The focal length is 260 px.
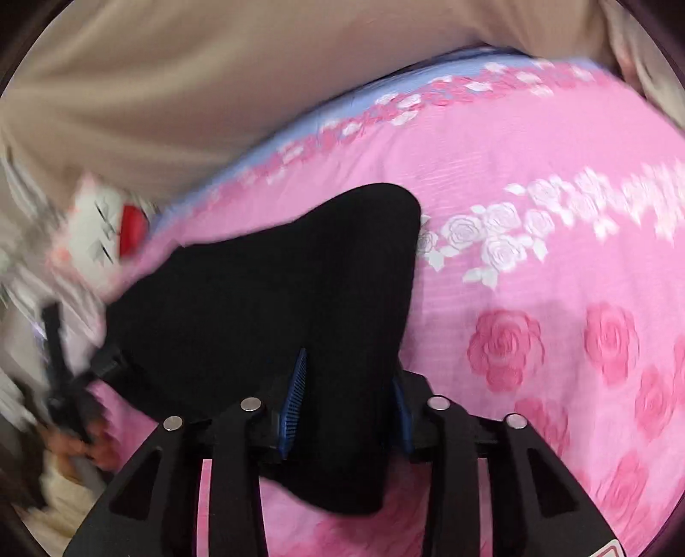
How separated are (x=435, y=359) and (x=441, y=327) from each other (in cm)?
1.6

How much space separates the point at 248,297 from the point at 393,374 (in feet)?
0.39

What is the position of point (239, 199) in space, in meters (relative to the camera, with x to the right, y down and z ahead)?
(-0.158, -0.132, 0.363)

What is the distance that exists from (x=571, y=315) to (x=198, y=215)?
1.762ft

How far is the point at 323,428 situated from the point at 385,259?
0.08 m

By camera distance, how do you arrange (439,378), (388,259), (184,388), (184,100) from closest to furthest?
(439,378), (388,259), (184,388), (184,100)

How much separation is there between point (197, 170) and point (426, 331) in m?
0.65

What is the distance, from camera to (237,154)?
0.51 meters

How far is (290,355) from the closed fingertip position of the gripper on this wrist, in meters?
0.03

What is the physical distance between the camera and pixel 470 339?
111 mm

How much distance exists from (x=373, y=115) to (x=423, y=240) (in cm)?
26.5

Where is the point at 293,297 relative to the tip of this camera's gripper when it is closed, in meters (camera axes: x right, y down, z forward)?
(-0.032, -0.030, 0.032)

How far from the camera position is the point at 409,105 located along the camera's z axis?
0.920ft

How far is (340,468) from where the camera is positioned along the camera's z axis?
0.09m

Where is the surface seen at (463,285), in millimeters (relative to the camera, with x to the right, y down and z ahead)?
(61, -1, 127)

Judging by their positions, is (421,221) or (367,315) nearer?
(367,315)

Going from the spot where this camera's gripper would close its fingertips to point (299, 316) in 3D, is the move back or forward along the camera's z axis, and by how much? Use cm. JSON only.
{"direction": "forward", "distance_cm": 2.3}

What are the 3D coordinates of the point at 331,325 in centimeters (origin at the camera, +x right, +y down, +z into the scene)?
(-0.6, 1.7, 12.2)

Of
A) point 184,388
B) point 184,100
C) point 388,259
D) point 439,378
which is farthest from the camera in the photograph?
point 184,100

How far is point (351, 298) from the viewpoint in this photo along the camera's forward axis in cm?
12.3

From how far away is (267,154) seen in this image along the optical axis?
1.424 feet

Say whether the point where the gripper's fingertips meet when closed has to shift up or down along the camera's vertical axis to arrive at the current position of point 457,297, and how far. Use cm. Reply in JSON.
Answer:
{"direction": "up", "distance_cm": 3.2}

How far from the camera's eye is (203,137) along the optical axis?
1.425ft

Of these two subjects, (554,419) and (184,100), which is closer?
(554,419)

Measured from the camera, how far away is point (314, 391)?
4.25 inches

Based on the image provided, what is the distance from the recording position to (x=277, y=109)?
0.40 m

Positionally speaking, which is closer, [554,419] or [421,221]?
[554,419]
